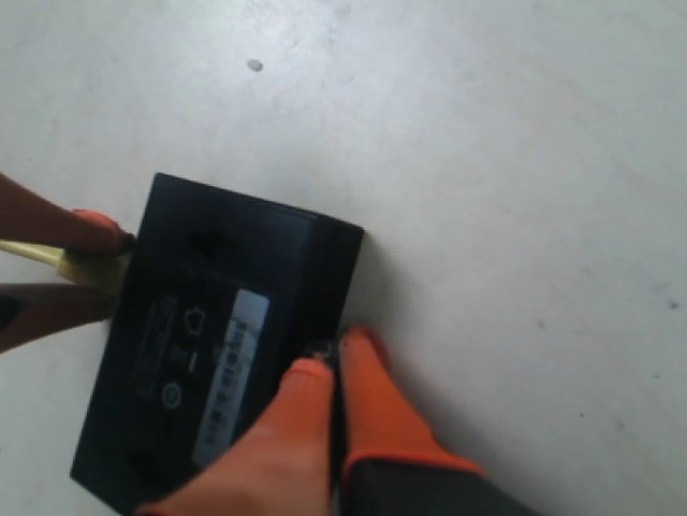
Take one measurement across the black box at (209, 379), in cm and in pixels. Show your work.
True span ≈ 6.4 cm
Edge pixels: (180, 485), (259, 200)
Span in the image = √((259 - 180)² + (485 - 200)²) = 296 px
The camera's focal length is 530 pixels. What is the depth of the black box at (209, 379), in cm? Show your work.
Distance from the camera = focal length · true span / span in the image = 530 · 6.4 / 296 = 11.5 cm
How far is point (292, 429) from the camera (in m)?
0.08
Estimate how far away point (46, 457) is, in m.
0.18
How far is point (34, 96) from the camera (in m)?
0.22
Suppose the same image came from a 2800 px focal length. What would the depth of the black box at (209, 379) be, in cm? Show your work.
Distance from the camera = focal length · true span / span in the image = 2800 · 6.4 / 296 = 60.5 cm
